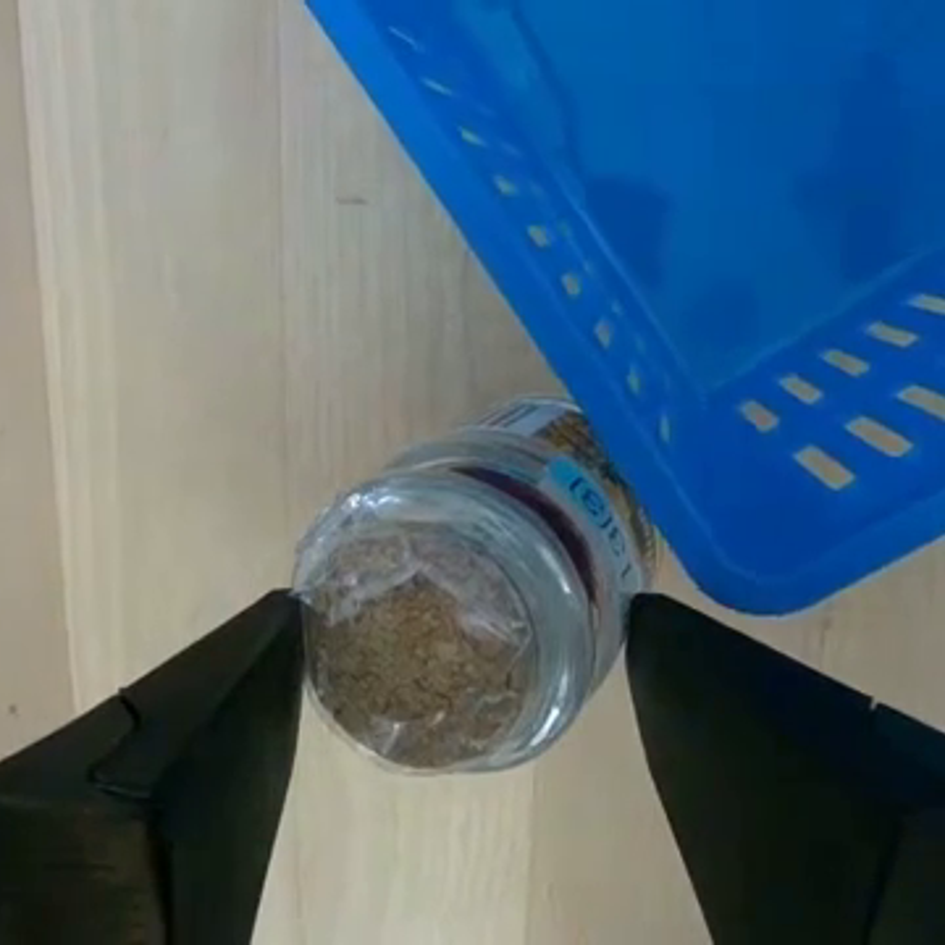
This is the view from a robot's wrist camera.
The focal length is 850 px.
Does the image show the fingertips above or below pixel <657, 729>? above
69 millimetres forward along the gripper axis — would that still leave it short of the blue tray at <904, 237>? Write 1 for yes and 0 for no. 0
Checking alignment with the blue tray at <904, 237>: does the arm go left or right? right
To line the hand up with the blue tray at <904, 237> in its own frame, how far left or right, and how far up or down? right: 71 millimetres, up: 46 millimetres
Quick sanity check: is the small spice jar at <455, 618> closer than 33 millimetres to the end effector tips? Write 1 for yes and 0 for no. 1
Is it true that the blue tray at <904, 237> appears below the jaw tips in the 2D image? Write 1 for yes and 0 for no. 0
